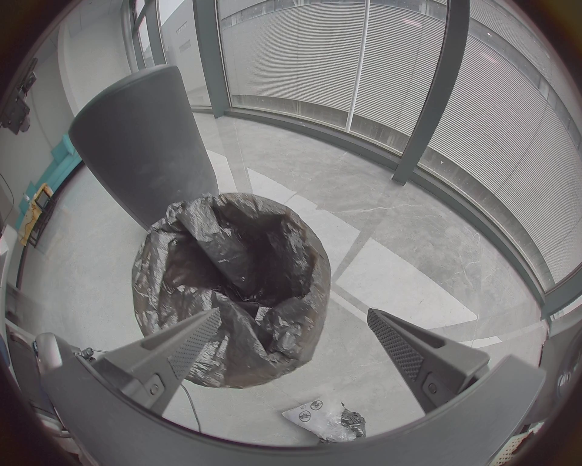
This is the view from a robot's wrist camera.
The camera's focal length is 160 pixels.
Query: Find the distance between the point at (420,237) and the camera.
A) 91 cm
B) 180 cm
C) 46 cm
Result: C
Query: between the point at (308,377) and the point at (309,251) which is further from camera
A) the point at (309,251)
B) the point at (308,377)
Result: B
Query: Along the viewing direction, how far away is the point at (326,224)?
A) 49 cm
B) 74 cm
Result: A
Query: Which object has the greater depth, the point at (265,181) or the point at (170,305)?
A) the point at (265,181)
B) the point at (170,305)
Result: A
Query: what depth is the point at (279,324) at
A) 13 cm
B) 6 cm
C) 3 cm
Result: A
